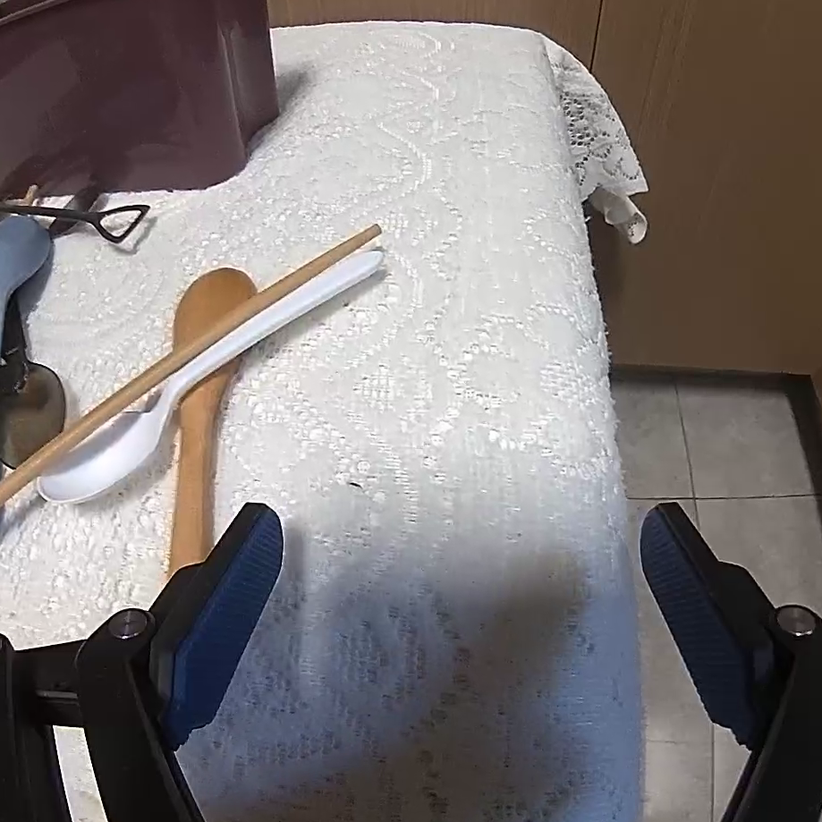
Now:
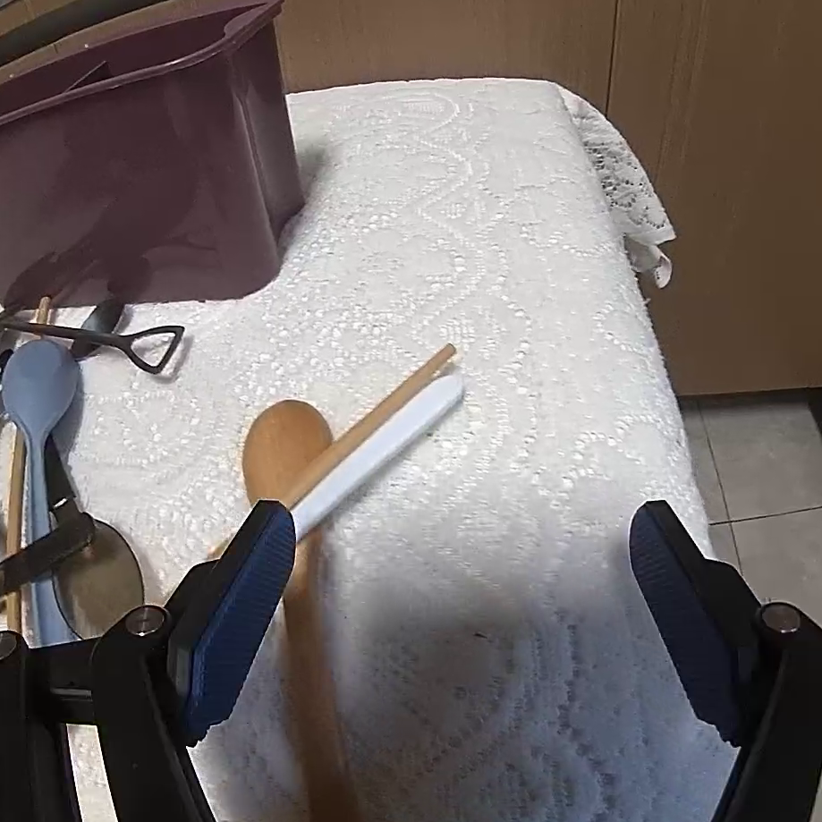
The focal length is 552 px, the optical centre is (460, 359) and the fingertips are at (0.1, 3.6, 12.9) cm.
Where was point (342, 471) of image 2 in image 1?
[254, 322]
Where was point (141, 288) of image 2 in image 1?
[120, 179]
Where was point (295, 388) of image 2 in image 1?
[234, 261]
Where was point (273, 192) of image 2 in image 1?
[247, 100]
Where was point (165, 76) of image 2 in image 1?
out of view
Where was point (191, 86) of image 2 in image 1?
out of view
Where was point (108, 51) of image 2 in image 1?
out of view
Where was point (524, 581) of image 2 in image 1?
[409, 440]
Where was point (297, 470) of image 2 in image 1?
[217, 317]
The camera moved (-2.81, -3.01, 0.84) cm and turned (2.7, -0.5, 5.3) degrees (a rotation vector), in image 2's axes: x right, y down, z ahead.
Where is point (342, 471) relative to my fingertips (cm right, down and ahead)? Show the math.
In image 1: (254, 322)
Lens distortion: small
With the camera's turn undone = (254, 322) rotated by (-2.7, 0.5, -5.3) degrees = (258, 367)
Shift in y = 367 − 471 = -104 px
Pixels from centre = 367 − 359 = 8 px
Depth = (focal length × move down − pixels from centre × move ahead) / shift = (552 × (-3.01) − 8 × 0.84) / (-104) = (-1661.52 − 6.72) / (-104) = -1668.24 / (-104) = 16.0 cm
Right of the camera ≈ -3.6 cm
Down from the camera ≈ 3.4 cm
From the fingertips = (right, down, depth) − fingertips = (-3.6, 3.4, 16.0) − (0.1, 3.6, 12.9) = (-3.7, -0.2, 3.1) cm
Between the fingers? no
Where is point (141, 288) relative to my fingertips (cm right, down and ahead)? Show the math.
In image 1: (120, 179)
Lens distortion: too large to triangulate
Depth ≈ 21.3 cm
Right of the camera ≈ -14.1 cm
Down from the camera ≈ -3.1 cm
From the fingertips = (right, down, depth) − fingertips = (-14.1, -3.1, 21.3) − (0.1, 3.6, 12.9) = (-14.2, -6.7, 8.4) cm
Between the fingers? no
